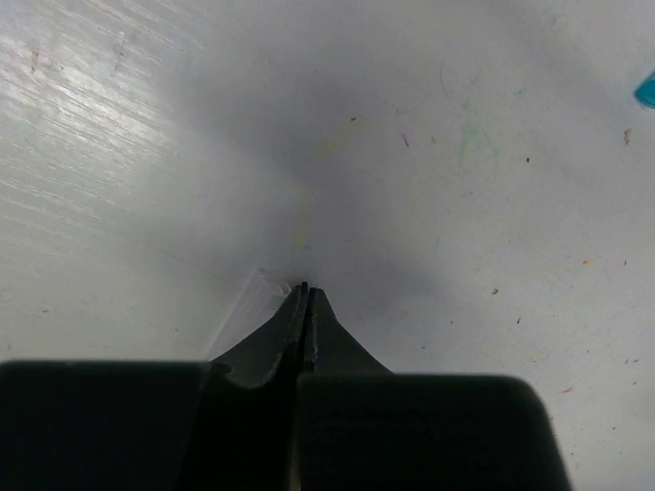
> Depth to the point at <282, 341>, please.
About 0.092 m.
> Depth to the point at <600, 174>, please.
About 0.152 m.
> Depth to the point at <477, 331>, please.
About 0.183 m.
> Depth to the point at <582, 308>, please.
About 0.191 m.
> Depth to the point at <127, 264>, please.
About 0.131 m.
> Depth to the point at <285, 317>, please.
About 0.109 m.
